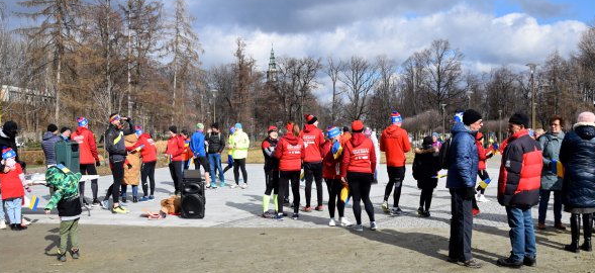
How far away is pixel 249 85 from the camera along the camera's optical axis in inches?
2058

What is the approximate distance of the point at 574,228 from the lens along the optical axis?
6.07 meters

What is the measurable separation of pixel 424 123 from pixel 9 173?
50737mm

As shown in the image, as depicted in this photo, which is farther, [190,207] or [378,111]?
[378,111]

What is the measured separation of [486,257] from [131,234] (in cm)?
526

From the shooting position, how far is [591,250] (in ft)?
20.2

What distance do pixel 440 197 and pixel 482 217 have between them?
284 centimetres

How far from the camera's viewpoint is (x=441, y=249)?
6388 mm

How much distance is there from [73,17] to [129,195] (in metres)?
18.5

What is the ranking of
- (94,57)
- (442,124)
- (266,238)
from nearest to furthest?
(266,238) < (94,57) < (442,124)

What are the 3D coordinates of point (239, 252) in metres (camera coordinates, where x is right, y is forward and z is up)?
(-0.75, 6.40, -1.52)

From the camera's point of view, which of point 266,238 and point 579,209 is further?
point 266,238

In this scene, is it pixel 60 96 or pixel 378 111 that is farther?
pixel 378 111

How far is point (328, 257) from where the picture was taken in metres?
6.05

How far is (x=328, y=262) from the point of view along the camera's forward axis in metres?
5.82

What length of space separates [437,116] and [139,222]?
52.2 meters

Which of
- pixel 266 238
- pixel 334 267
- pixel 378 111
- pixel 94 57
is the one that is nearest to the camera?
pixel 334 267

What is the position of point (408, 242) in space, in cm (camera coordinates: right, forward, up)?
(156, 682, -148)

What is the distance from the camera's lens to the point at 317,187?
957 cm

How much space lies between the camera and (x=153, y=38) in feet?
101

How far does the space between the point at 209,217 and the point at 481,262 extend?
5175 mm

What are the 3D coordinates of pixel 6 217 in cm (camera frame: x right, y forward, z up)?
(-516, 870, -144)

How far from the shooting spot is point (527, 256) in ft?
18.2
